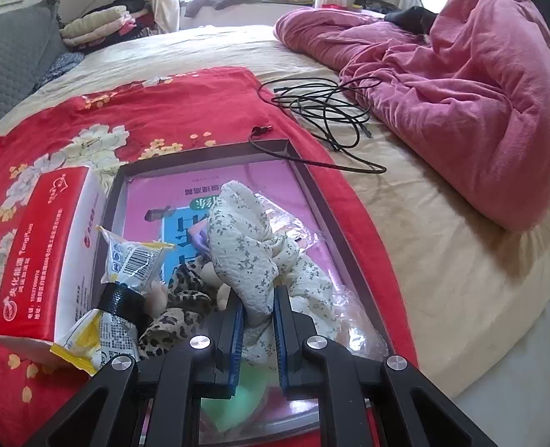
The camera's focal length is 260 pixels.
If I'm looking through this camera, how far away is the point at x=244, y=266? 10.7 cm
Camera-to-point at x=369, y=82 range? 47.2 cm
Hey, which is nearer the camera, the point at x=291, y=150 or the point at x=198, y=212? the point at x=198, y=212
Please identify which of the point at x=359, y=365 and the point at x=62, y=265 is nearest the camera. the point at x=359, y=365
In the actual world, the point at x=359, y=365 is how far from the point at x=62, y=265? 19.8 cm
